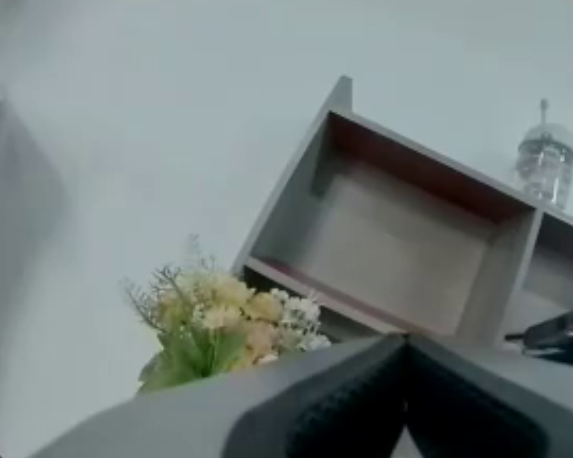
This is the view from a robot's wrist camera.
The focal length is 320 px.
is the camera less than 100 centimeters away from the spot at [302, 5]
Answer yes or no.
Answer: Yes
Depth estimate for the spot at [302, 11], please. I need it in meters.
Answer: 0.572 meters
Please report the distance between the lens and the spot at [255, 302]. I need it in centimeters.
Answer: 34.4 centimeters
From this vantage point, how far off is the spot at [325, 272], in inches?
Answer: 19.4 inches
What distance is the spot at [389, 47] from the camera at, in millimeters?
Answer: 525 millimeters
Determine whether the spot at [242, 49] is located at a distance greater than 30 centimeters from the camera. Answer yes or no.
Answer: Yes
